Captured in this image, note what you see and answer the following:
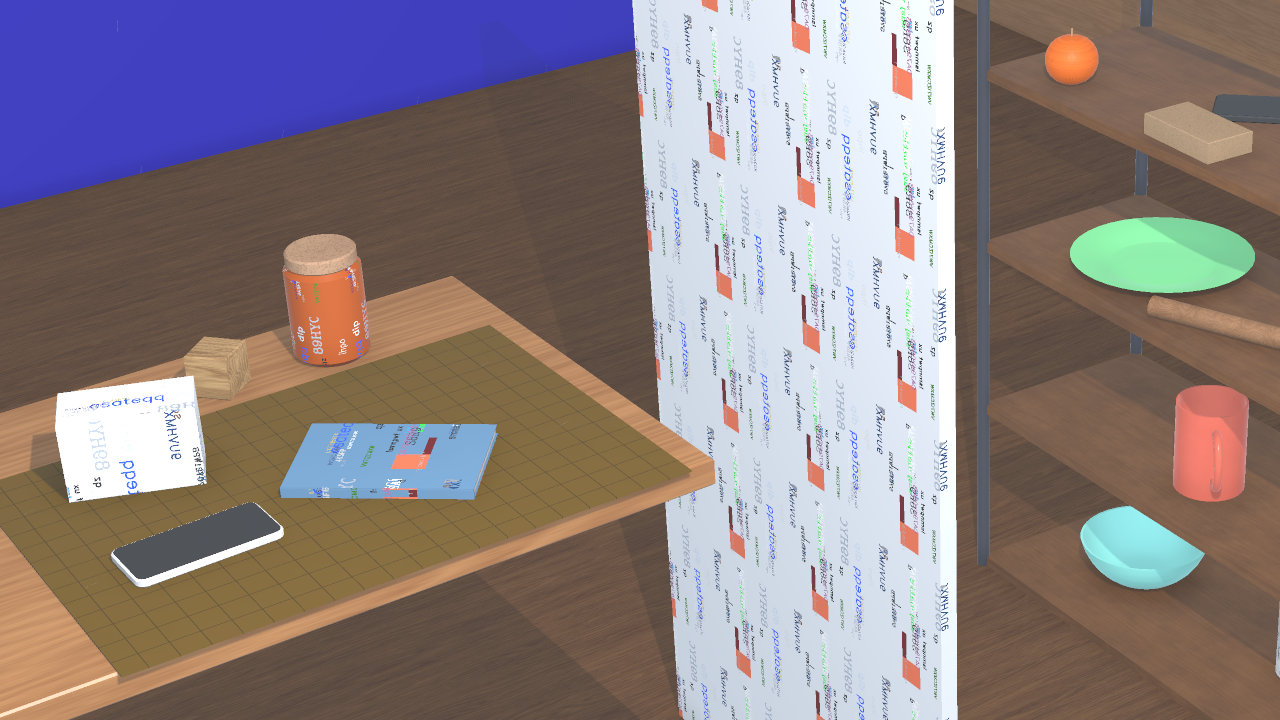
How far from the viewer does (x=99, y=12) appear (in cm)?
470.0

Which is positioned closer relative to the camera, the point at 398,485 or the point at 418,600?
the point at 398,485

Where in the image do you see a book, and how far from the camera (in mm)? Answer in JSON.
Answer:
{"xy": [390, 461], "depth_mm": 2307}

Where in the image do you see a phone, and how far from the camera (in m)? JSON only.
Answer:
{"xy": [196, 544], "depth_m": 2.198}

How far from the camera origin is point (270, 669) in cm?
327.4

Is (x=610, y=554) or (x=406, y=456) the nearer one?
(x=406, y=456)

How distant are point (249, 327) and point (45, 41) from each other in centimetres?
84.1

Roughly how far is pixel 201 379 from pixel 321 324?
0.425ft

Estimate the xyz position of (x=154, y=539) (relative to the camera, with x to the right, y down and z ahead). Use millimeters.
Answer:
(-429, 158, 2210)

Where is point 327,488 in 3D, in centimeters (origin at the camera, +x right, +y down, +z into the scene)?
(-28.3, 11.7, 227.0)

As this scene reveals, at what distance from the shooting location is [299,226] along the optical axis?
15.026ft

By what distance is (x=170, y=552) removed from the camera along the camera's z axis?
2.188 meters

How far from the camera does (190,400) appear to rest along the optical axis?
228.8 centimetres

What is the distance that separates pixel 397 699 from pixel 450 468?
976 mm

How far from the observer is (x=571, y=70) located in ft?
17.155

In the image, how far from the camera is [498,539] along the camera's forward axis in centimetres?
218.9

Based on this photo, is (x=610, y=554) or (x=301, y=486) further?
(x=610, y=554)

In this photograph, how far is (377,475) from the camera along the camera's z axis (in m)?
2.284

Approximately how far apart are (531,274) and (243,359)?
6.124ft
